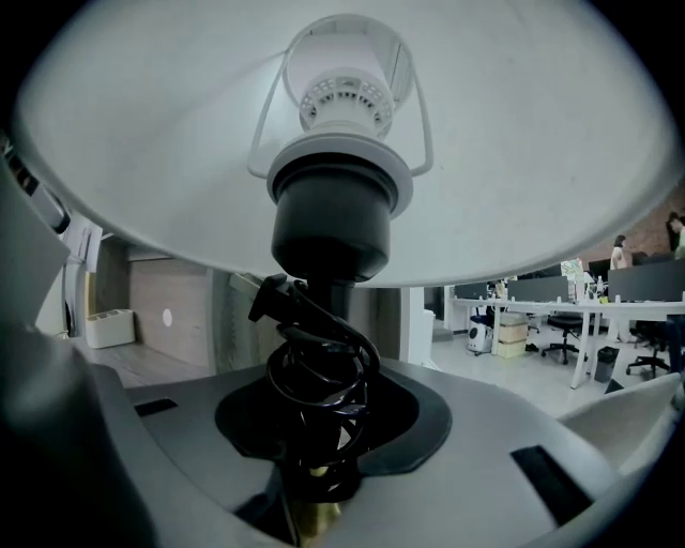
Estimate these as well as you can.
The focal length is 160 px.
<question>Taking 4 m as the threshold, is point (445, 350) beyond it from the camera? Write 1 for yes and 0 for no.</question>
<answer>0</answer>
<question>Guess how far point (461, 326) is from the lens. In m, please.</question>
<answer>~2.8 m</answer>
<question>Compare the depth of point (218, 314) and point (485, 294). Which is farther?</question>
<answer>point (485, 294)</answer>
<question>What's the straight distance from point (465, 365) over to point (445, 350)? In m, please.</question>
<answer>~0.6 m</answer>
<question>Let me check the distance from point (468, 320) to point (461, 326). In m, please.</question>
<answer>~0.2 m</answer>
<question>Is it the case that point (214, 349) is closer to the camera than point (465, 365)? Write 1 for yes and 0 for no.</question>
<answer>1</answer>
<question>Tell me if point (468, 320) is nearer to the camera than 1 m. Write 1 for yes and 0 for no.</question>
<answer>0</answer>
